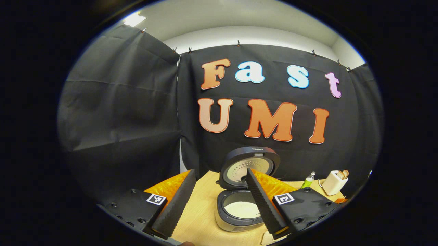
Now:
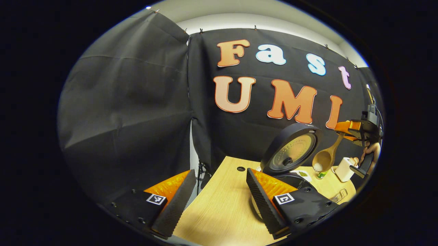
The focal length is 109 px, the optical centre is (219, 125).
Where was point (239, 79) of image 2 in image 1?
[219, 101]
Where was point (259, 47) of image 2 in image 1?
[239, 65]
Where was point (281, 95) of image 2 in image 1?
[257, 115]
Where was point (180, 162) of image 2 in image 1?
[170, 173]
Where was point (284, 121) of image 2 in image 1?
[261, 140]
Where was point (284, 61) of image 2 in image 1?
[262, 79]
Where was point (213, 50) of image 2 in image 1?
[198, 71]
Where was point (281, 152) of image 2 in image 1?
[234, 172]
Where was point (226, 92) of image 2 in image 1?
[208, 113]
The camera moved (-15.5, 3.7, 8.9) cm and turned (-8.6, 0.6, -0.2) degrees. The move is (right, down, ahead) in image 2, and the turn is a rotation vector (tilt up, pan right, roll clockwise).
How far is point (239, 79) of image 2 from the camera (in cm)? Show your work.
In image 1: (219, 101)
Lens distortion: too large to triangulate
Depth by eye ≈ 73.3 cm
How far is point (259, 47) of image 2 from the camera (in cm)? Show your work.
In image 1: (239, 65)
Lens distortion: too large to triangulate
Depth by eye ≈ 61.2 cm
